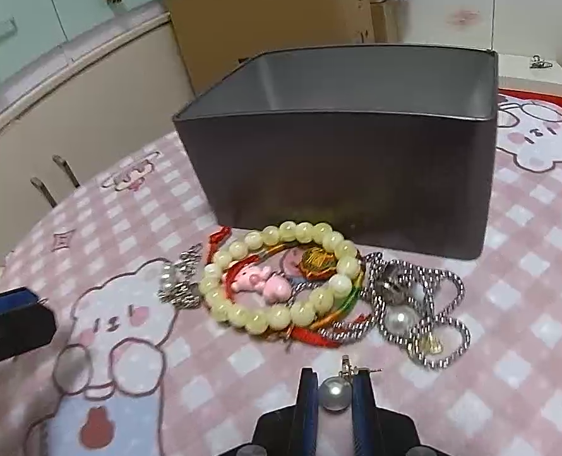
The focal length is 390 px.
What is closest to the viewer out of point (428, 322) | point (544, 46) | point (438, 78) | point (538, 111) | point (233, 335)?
point (428, 322)

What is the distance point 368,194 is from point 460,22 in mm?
1462

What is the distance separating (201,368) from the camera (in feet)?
0.490

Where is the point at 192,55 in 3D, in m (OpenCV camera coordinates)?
(-0.239, -0.458, 0.940)

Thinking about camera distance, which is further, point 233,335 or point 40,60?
point 40,60

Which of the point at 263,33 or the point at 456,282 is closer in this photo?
the point at 456,282

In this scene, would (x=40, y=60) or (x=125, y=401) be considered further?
(x=40, y=60)

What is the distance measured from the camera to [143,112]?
0.893m

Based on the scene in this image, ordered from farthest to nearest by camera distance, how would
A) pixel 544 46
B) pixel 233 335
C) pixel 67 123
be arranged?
pixel 544 46 → pixel 67 123 → pixel 233 335

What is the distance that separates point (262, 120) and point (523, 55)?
151.3 cm

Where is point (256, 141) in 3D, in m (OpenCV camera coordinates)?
(-0.011, -0.037, 0.164)

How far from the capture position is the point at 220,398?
13.6 cm

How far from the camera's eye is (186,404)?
13.8 cm

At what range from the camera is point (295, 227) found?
183mm

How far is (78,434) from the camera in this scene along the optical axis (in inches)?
5.38

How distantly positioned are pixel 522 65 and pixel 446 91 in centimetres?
127.0

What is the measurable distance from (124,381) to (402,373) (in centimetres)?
11.8

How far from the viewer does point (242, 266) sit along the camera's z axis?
18.0 cm

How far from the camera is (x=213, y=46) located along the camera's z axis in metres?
0.905

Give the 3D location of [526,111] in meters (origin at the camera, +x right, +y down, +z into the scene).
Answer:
(0.170, -0.090, 0.231)

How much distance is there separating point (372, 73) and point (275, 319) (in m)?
0.151

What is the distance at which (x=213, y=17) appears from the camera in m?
0.843

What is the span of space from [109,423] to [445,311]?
0.480 feet
